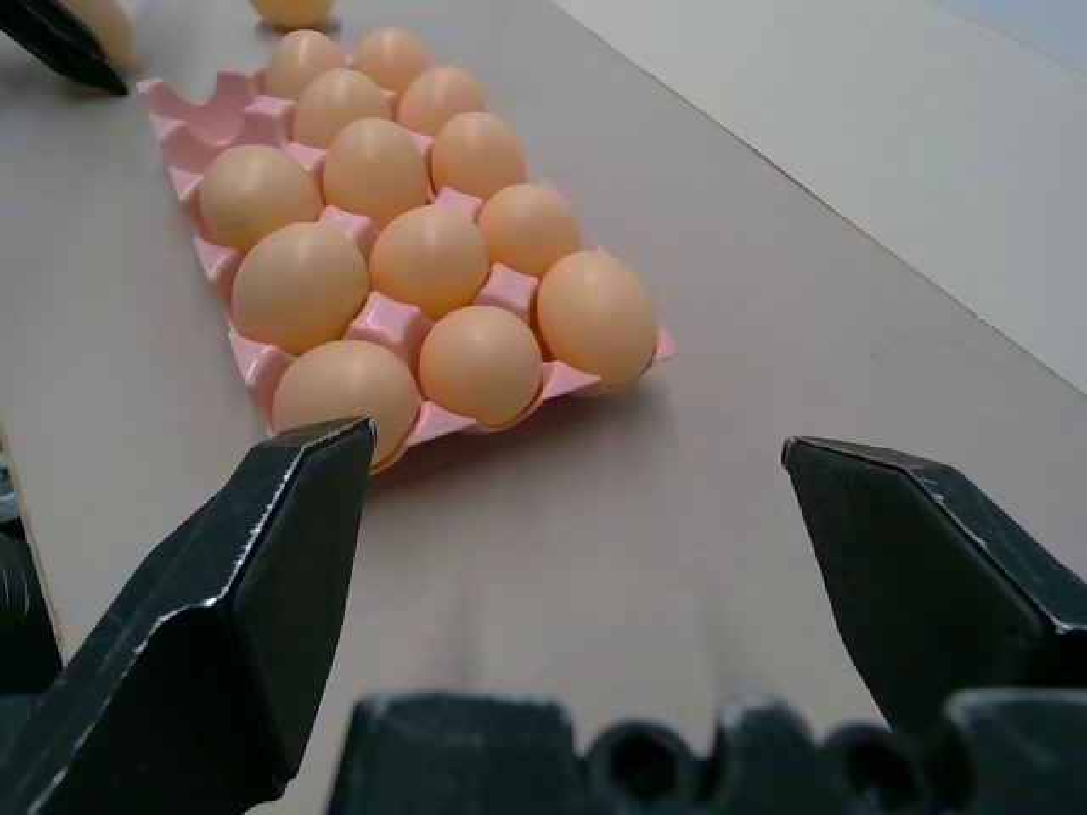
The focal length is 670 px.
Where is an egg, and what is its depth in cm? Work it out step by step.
Pixel: (595, 306)
Edges: (542, 284), (654, 345)
Size in pixels = √((654 − 542)² + (345 − 284)²) = 128 px
Real size ≈ 4.4 cm
Distance = focal length × real size / size in pixels = 670 × 4.4 / 128 = 23.0 cm
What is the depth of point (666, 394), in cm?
24.8
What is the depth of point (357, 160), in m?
0.251
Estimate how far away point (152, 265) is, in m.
0.274
